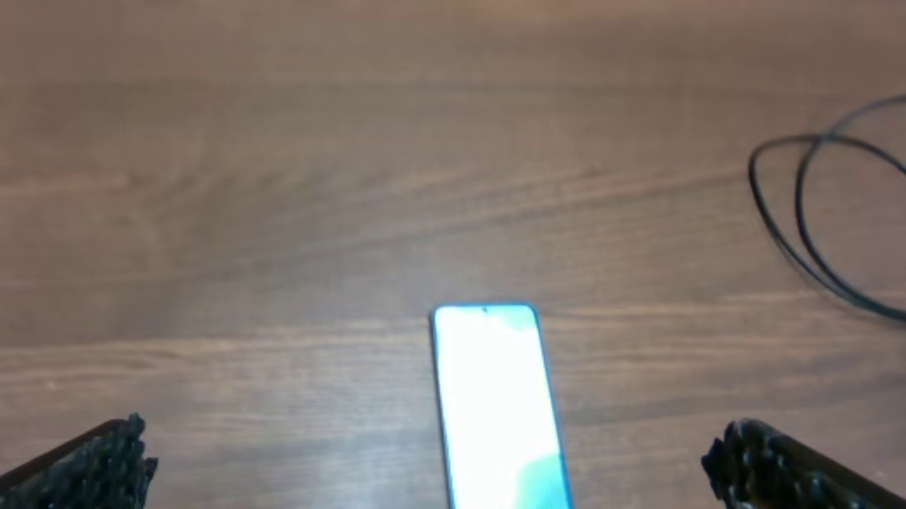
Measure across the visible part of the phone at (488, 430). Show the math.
Real span ≈ 7.7 cm
Edges: (444, 436), (557, 423)
Span in pixels = √((557 − 444)² + (436 − 423)²) = 114 px
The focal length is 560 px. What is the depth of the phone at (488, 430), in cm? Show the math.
Distance from the camera = focal length × real span / span in pixels = 560 × 7.7 / 114 = 37.8 cm
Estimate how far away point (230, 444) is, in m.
0.330
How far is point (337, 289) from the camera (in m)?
0.384
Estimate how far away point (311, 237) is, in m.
0.397
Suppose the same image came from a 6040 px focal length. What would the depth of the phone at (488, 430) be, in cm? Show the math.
Distance from the camera = focal length × real span / span in pixels = 6040 × 7.7 / 114 = 408.0 cm
